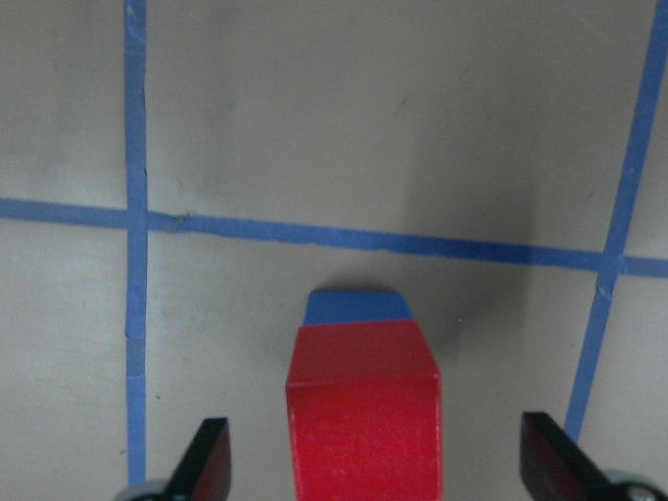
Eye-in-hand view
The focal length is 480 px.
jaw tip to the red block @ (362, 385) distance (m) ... 0.018
